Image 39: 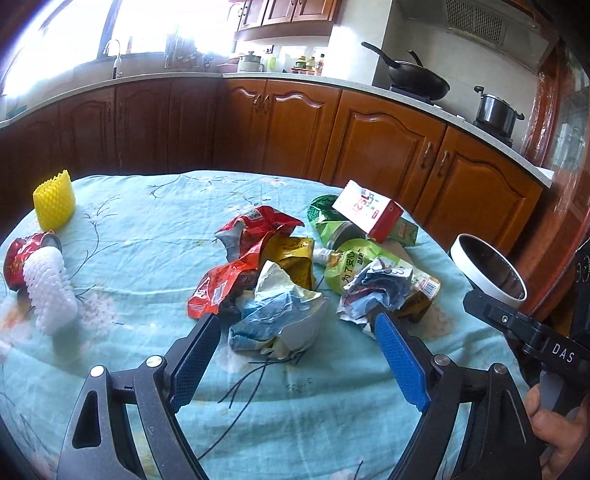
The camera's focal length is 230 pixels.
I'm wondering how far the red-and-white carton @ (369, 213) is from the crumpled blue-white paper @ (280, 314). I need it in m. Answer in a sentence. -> The direct distance between the crumpled blue-white paper @ (280, 314) and the red-and-white carton @ (369, 213) works out to 0.183 m.
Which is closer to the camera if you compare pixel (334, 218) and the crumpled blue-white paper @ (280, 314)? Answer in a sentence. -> Of pixel (334, 218) and the crumpled blue-white paper @ (280, 314), the one in front from the camera's view is the crumpled blue-white paper @ (280, 314).
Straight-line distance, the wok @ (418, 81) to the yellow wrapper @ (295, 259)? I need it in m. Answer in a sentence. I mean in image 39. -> The actual distance between the wok @ (418, 81) and the yellow wrapper @ (295, 259) is close to 1.056 m.
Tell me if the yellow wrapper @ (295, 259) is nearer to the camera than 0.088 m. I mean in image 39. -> No
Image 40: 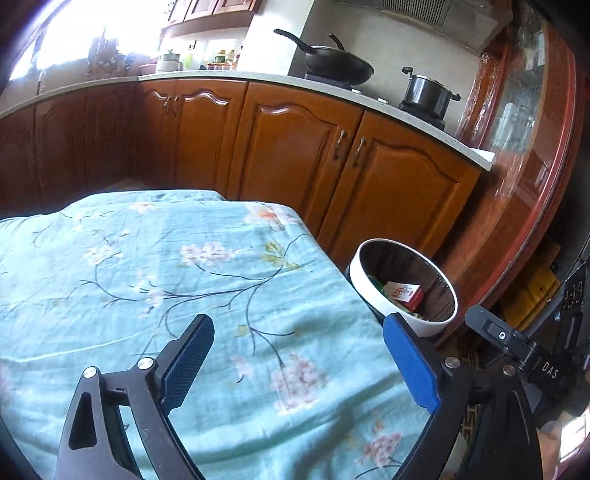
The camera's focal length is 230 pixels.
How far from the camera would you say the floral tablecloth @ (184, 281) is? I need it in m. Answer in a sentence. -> Judging by eye, the floral tablecloth @ (184, 281) is 0.253 m from the camera.
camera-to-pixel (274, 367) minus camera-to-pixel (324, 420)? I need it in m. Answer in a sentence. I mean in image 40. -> The additional distance from the camera to pixel (274, 367), beyond pixel (324, 420), is 0.036 m.
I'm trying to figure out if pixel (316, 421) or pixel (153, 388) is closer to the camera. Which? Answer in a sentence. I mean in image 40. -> Pixel (316, 421) and pixel (153, 388) differ in depth, and the closer of them is pixel (153, 388).
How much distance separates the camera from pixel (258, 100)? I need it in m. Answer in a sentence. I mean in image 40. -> From the lens, pixel (258, 100) is about 0.725 m away.
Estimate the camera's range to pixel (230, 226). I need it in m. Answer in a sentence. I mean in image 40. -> Along the camera's viewing axis, pixel (230, 226) is 0.360 m out.
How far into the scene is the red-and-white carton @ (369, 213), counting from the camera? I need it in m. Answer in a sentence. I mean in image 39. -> The distance from the camera to the red-and-white carton @ (369, 213) is 0.276 m.
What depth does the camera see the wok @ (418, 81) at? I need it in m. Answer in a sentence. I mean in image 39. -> The depth of the wok @ (418, 81) is 0.700 m.
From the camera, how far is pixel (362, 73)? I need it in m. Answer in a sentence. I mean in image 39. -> Judging by eye, pixel (362, 73) is 0.918 m from the camera.
